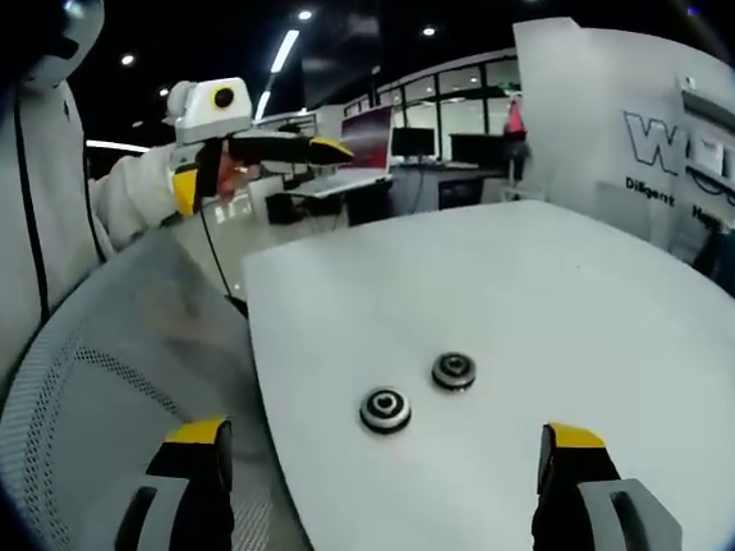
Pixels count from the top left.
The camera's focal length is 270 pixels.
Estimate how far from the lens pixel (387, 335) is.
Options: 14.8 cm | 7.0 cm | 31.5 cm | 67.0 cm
31.5 cm

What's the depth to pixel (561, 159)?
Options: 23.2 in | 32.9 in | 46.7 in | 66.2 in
66.2 in

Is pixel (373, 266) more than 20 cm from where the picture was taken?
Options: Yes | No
Yes

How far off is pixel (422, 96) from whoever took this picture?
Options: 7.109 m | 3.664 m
3.664 m

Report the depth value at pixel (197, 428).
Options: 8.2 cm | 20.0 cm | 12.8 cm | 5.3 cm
8.2 cm

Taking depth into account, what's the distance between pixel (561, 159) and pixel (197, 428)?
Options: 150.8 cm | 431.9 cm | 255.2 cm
255.2 cm

